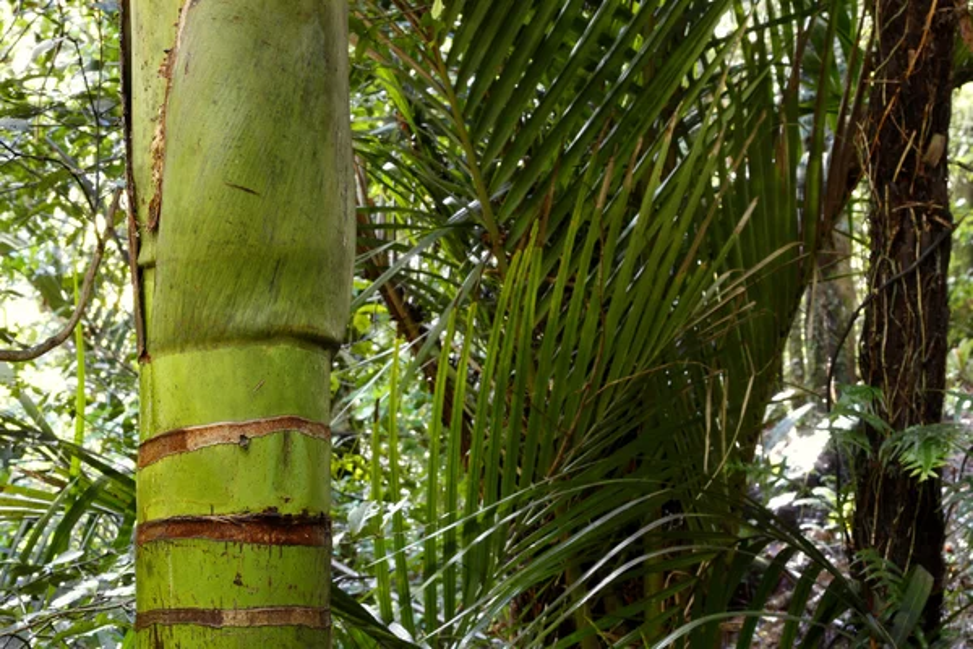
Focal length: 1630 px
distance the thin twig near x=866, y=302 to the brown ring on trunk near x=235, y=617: 1.4 m
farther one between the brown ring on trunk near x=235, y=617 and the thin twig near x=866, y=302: the thin twig
